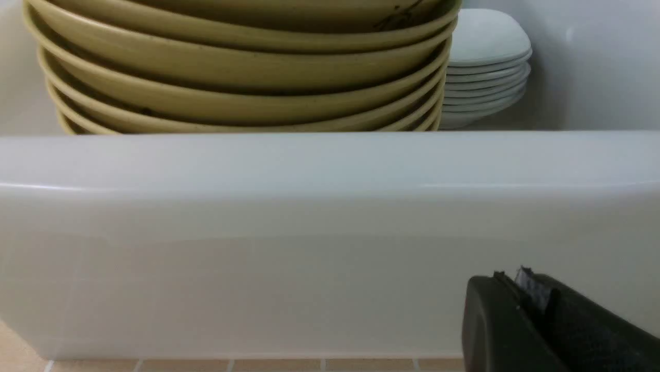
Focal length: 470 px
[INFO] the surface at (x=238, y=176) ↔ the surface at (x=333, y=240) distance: 3.6 centimetres
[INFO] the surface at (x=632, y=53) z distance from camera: 28.2 centimetres
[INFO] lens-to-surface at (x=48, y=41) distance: 18.2 centimetres
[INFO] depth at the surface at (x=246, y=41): 16.2 centimetres
